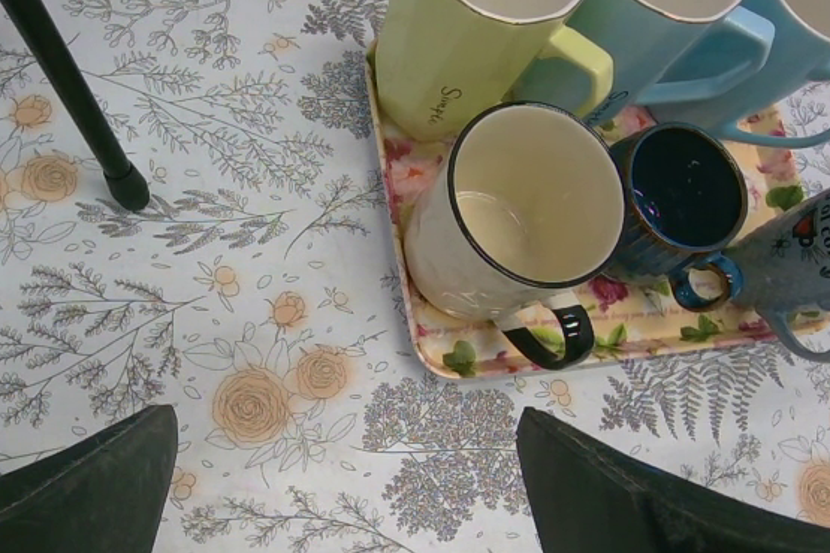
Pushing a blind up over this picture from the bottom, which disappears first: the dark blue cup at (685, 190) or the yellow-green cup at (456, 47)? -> the dark blue cup
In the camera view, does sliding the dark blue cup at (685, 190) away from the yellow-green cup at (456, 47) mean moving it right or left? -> right
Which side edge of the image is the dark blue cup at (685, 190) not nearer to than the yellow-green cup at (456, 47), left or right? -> left
